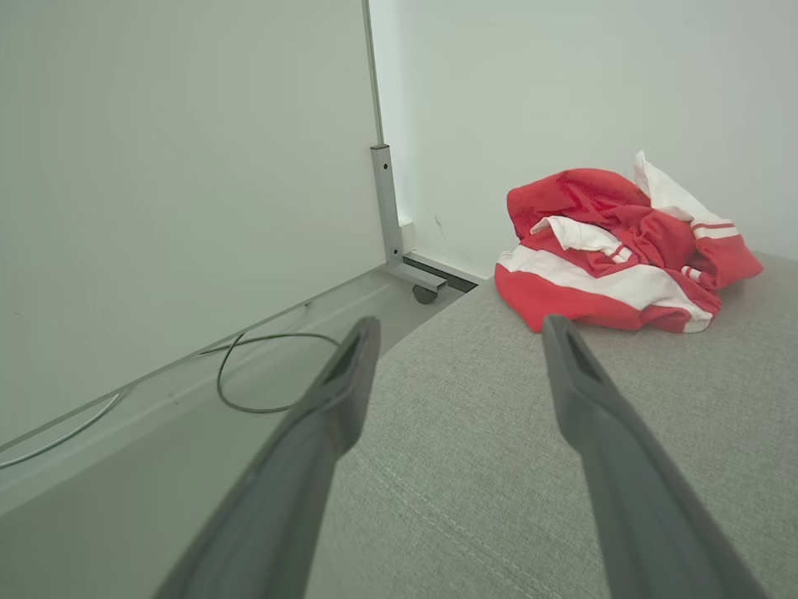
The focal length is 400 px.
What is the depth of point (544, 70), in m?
0.706
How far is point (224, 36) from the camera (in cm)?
62.2
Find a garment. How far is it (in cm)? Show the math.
Position in the image: (622, 265)
Opposite edges: (518, 243), (745, 245)
Span in pixels = sqrt((745 - 518)^2 + (245 - 243)^2) = 227 px
Physical span: about 21.5 cm
Depth = focal length * physical span / span in pixels = 400 * 21.5 / 227 = 37.9 cm
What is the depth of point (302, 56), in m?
0.723
